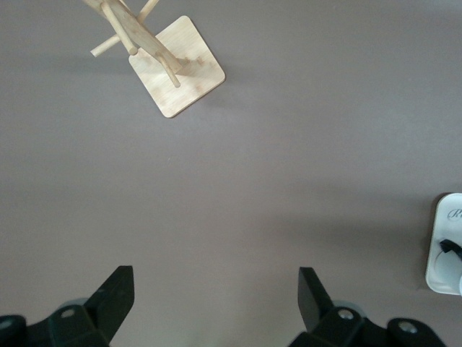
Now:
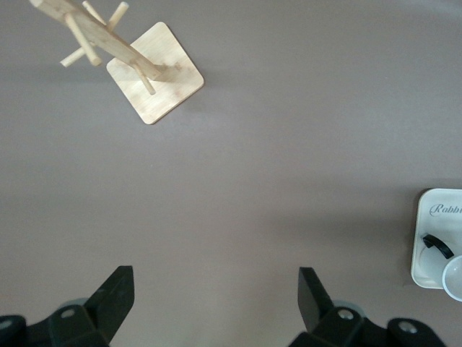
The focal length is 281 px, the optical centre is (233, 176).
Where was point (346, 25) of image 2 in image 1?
[371, 25]
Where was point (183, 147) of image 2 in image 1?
[201, 142]
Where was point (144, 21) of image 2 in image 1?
[167, 14]
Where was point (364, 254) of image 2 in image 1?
[378, 256]
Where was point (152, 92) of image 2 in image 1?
[177, 85]
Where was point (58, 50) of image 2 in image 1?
[81, 41]
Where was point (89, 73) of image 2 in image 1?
[112, 64]
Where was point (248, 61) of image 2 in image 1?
[270, 58]
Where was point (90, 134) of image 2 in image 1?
[110, 125]
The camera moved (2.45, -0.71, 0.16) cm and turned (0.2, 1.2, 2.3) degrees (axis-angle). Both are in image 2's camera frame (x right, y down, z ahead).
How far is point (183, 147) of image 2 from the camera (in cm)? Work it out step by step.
Same point in image 1: (201, 142)
Lens distortion: small
Corrected for the turn = (201, 142) rotated by (-0.2, -1.2, -2.3) degrees = (194, 144)
Disparity in x = 194 - 183 = 11 px
Pixels from centre = 194 - 233 = -39 px
Depth = (focal length * move right - pixels from centre * move ahead) / disparity = (281 * 2.45 - (-39) * 0.16) / 11 = (688.45 - (-6.24)) / 11 = 694.69 / 11 = 63.2 cm
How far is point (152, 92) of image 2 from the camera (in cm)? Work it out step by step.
Same point in image 1: (177, 85)
Lens distortion: small
Corrected for the turn = (177, 85) rotated by (-0.2, -1.2, -2.3) degrees = (167, 88)
Disparity in x = 167 - 152 = 15 px
Pixels from centre = 167 - 233 = -66 px
Depth = (focal length * move right - pixels from centre * move ahead) / disparity = (281 * 2.45 - (-66) * 0.16) / 15 = (688.45 - (-10.56)) / 15 = 699.01 / 15 = 46.6 cm
